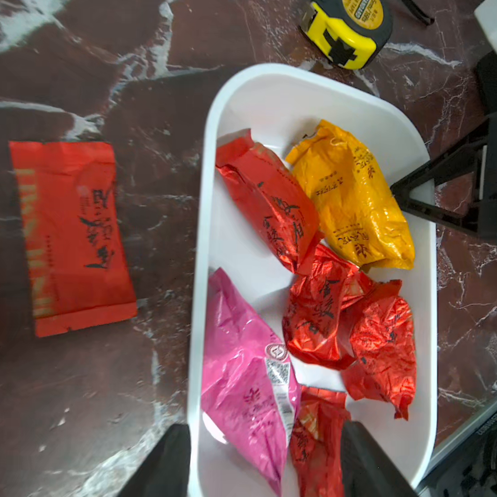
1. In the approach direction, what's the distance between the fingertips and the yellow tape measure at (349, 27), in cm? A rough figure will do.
The yellow tape measure at (349, 27): 25 centimeters.
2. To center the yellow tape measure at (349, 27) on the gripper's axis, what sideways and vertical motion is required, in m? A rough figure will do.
It's 0.07 meters right and 0.14 meters up in the gripper's frame.
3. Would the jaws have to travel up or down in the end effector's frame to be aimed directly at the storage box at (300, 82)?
To aim directly at the storage box at (300, 82), the end effector must shift, in its own frame, up.
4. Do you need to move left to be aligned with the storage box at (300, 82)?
No.
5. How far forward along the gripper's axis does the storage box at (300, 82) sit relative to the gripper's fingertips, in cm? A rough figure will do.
Roughly 15 centimeters ahead of the tips.
